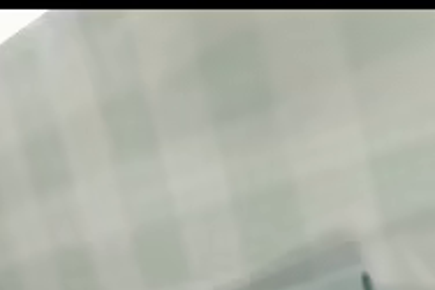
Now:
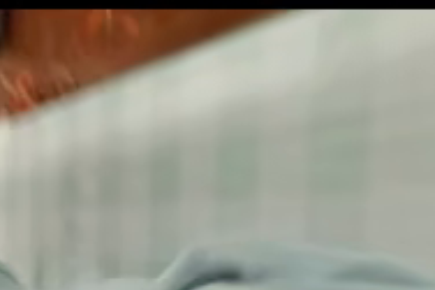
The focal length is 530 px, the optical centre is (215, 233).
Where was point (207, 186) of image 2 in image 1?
out of view
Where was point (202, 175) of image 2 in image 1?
out of view
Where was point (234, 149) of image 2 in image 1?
out of view
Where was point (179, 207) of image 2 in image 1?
out of view
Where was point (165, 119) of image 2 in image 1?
out of view
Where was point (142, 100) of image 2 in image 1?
out of view
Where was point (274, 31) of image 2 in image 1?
out of view
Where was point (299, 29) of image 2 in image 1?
out of view
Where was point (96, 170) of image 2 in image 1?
out of view
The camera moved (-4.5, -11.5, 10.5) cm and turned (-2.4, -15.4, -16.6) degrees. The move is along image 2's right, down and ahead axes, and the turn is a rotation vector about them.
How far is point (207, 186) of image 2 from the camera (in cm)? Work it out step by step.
Match in image 1: out of view, so can't triangulate
Estimated depth ≈ 36.5 cm
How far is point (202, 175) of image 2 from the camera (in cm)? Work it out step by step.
Match in image 1: out of view, so can't triangulate
Estimated depth ≈ 36.8 cm
